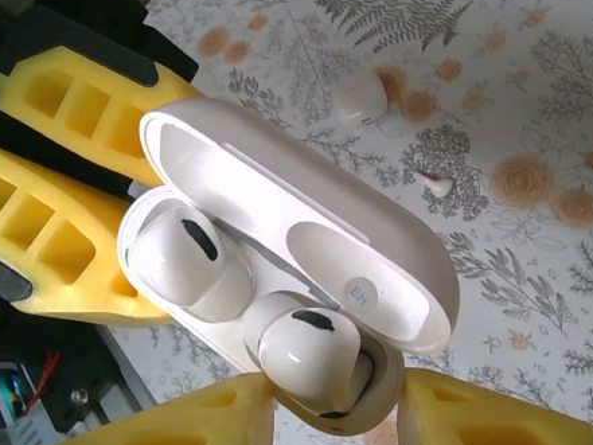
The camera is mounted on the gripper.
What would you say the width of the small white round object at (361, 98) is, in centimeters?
4.4 centimeters
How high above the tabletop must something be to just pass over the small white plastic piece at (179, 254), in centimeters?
29.9 centimeters
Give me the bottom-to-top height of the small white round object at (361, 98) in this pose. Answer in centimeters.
2.3 centimeters
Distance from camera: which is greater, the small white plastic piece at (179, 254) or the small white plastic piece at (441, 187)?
the small white plastic piece at (441, 187)
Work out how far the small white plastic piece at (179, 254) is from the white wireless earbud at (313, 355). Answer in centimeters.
2.7 centimeters
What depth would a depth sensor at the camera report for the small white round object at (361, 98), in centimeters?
43.1 centimeters
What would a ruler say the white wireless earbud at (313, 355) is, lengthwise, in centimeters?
2.3 centimeters
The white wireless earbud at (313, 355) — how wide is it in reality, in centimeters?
1.5 centimeters
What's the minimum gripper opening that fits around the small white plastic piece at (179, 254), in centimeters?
1.5 centimeters
